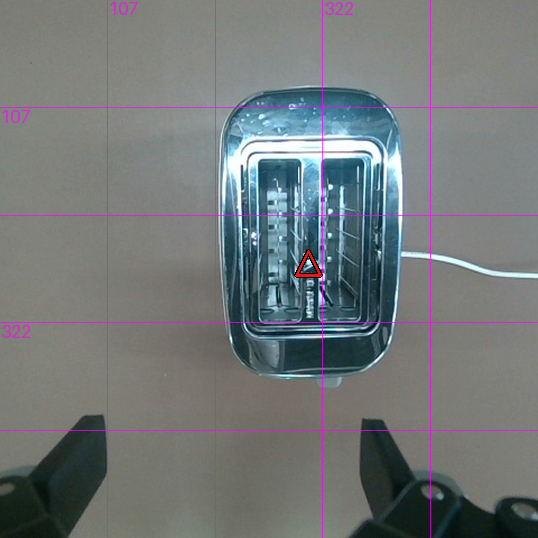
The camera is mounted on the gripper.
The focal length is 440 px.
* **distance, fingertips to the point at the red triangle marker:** 22.8cm.
